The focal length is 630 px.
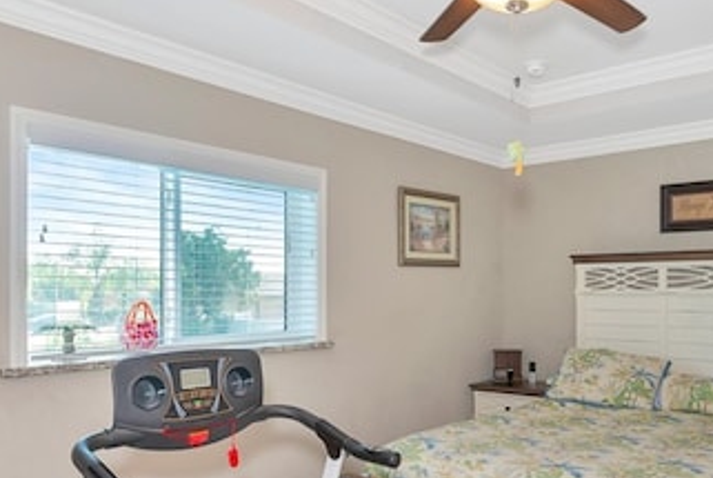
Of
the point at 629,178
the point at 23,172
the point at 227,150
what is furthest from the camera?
the point at 629,178

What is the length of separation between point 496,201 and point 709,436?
2636mm

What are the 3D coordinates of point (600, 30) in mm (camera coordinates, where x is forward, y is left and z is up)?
(3027, -1205, 1019)

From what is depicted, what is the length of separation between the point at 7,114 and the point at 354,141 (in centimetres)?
178

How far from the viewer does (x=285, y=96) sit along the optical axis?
3.62m

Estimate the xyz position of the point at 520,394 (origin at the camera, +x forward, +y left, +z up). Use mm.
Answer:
(4074, -1114, -1051)

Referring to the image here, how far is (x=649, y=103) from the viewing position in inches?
138

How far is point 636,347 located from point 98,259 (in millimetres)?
3169

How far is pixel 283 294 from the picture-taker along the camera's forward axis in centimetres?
366

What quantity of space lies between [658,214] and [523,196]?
3.67 ft

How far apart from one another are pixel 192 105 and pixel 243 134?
29cm

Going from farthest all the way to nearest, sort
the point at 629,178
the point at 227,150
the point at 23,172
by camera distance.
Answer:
the point at 629,178 → the point at 227,150 → the point at 23,172

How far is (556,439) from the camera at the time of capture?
9.15 feet

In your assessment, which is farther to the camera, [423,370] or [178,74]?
[423,370]

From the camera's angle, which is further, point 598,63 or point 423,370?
point 423,370

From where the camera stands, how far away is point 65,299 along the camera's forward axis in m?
2.89

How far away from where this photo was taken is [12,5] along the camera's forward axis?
9.05 ft

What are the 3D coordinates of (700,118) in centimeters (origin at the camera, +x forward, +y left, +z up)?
(374, -217, 76)

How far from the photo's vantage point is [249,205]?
11.6ft

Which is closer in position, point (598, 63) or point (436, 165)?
point (598, 63)

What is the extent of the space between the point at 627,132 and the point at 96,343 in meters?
3.38

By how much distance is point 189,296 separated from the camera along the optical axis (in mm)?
3273

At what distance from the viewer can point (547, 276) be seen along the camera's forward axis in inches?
184
